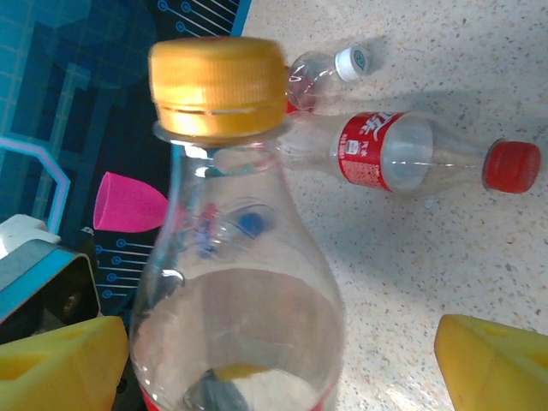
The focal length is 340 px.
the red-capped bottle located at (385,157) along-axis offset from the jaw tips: 160 millimeters.
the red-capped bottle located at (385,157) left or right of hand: Right.
